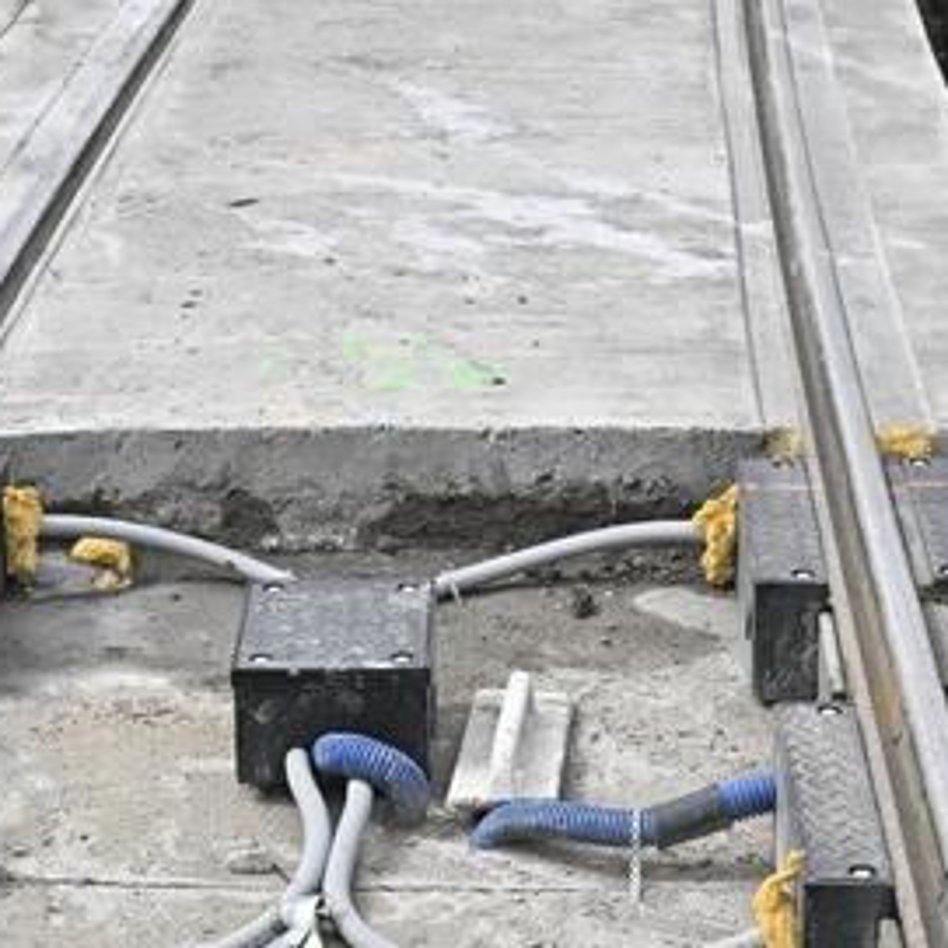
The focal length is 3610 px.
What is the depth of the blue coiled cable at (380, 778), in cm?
559.0
